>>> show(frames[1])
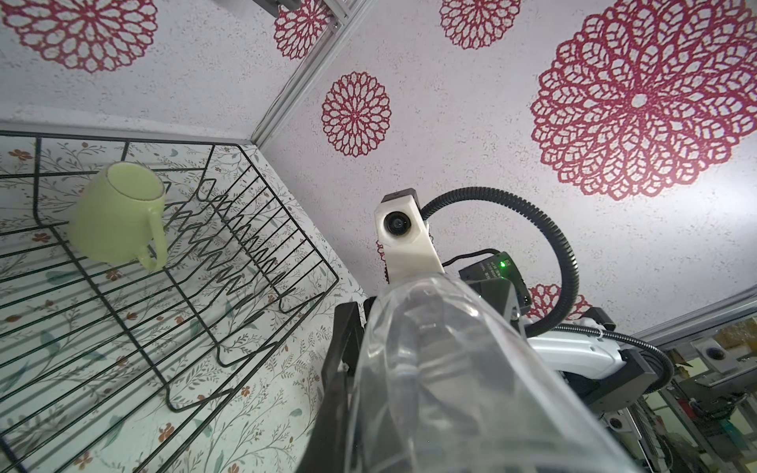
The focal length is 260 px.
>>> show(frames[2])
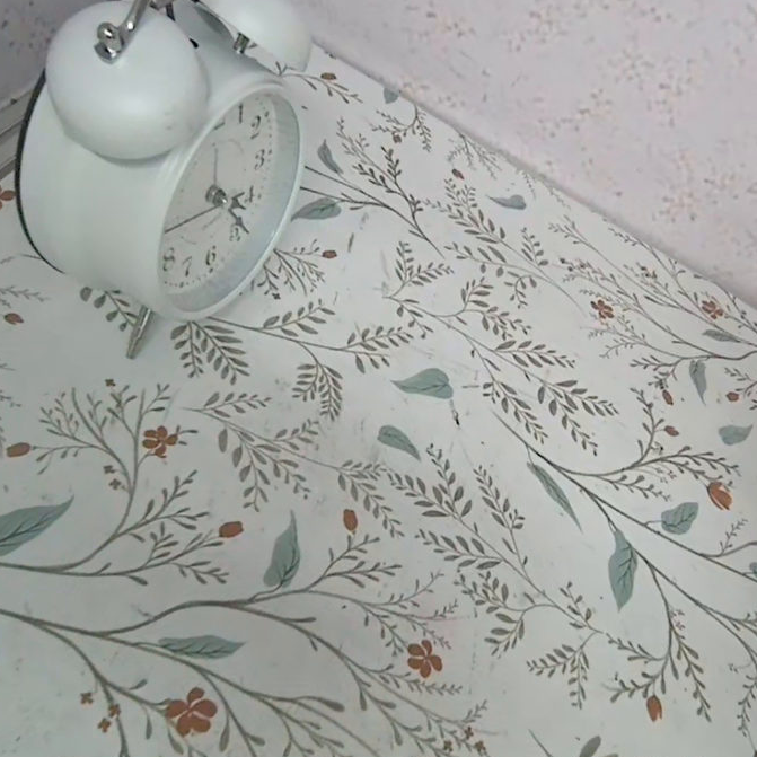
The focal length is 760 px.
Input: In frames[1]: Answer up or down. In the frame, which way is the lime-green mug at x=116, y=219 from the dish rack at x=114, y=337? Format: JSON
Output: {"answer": "up"}
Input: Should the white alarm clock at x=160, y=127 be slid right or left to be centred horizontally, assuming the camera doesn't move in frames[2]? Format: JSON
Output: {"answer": "right"}
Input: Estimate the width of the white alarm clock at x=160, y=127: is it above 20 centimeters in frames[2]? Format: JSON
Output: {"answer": false}
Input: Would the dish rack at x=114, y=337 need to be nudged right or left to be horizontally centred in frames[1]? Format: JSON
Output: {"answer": "right"}
